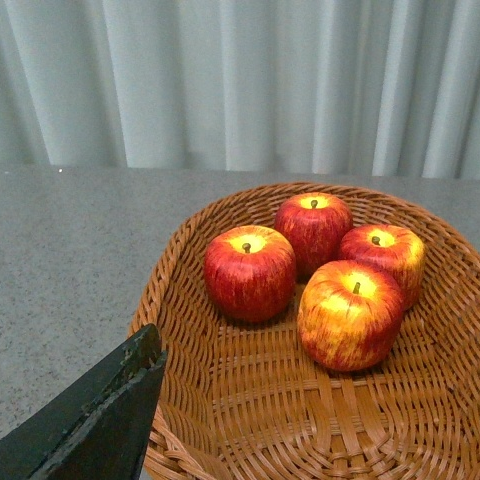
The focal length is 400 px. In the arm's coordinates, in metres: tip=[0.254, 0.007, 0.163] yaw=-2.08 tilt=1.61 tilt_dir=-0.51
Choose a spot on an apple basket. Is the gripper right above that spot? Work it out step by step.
Apple basket: at (248, 409)
Where the gripper would land: below the picture
Error right in the picture ≈ -0.028 m
Error up in the picture ≈ 0.089 m
Picture right, in the arm's axes = (cos(yaw), sin(yaw)) = (cos(-2.08), sin(-2.08)) = (-0.487, -0.873)
Picture up, in the arm's axes = (-sin(yaw), cos(yaw)) = (0.873, -0.487)
Move = error right * picture right + error up * picture up = -0.028 * (-0.487, -0.873) + 0.089 * (0.873, -0.487) = (0.091, -0.019) m
Target = tip + move = (0.254, 0.007) + (0.091, -0.019) = (0.345, -0.012) m
Length of the move = sqrt(0.091^2 + (-0.019)^2) = 0.093 m
Lined up (within 0.02 m)? 0.093 >= 0.02, so no
